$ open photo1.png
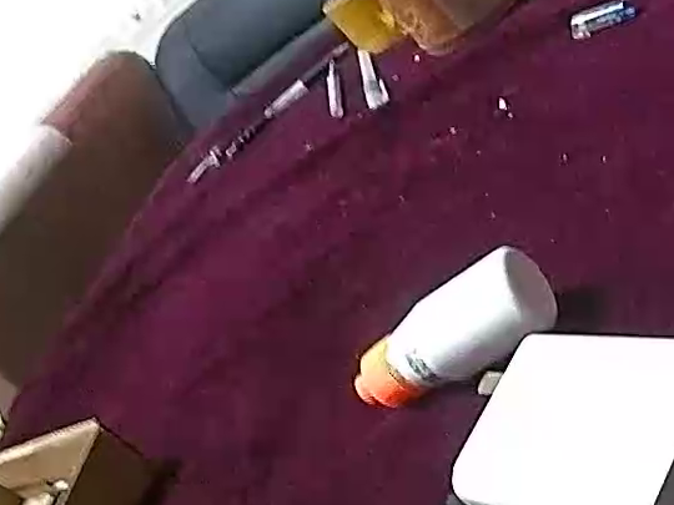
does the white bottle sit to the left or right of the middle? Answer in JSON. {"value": "right"}
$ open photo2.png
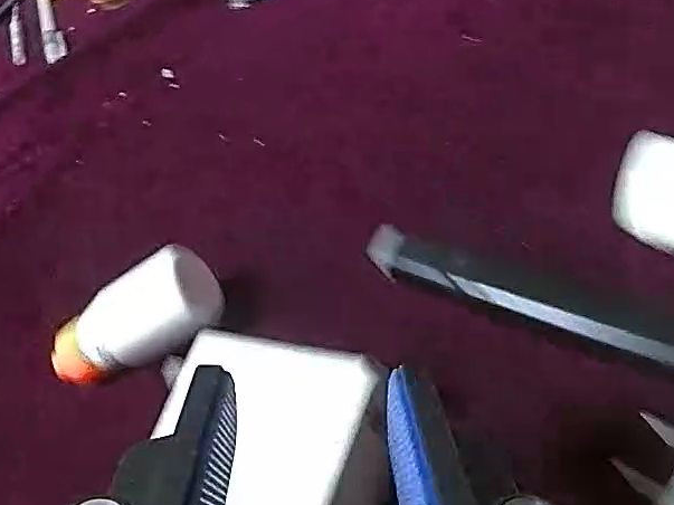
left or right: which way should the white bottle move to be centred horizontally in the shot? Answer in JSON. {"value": "right"}
